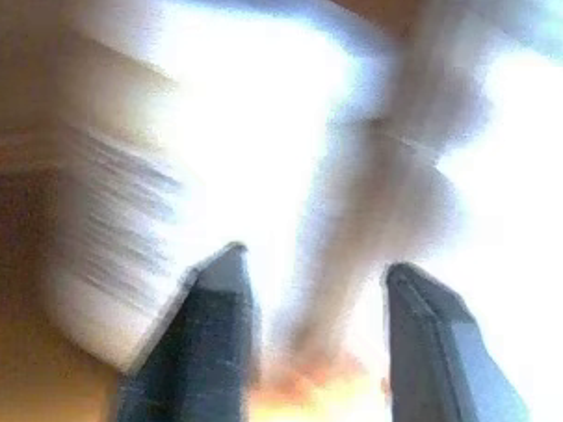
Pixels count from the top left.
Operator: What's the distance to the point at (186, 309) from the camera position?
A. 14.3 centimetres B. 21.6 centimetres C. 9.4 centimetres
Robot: C
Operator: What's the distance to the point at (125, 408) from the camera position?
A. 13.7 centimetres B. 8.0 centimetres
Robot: B
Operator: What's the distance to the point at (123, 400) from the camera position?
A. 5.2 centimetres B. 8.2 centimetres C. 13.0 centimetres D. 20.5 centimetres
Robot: B
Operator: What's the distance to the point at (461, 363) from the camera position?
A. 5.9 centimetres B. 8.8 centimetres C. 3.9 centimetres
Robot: B
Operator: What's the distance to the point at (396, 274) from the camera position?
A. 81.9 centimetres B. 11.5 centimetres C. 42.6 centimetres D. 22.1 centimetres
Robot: B
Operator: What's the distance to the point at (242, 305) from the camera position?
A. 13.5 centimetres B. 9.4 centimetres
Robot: B
